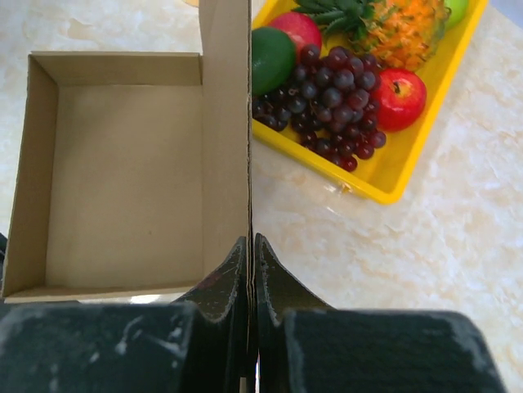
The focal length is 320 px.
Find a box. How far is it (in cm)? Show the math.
Location: (133, 194)
Edges: (126, 53), (126, 295)
Apparent size = 295 - 53 = 242 px
Actual size: about 26.4 cm
Distance from the camera = focal length * actual size / apparent size = 320 * 26.4 / 242 = 34.9 cm
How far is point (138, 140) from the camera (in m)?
0.387
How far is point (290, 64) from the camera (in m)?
0.336
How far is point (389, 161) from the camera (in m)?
0.407
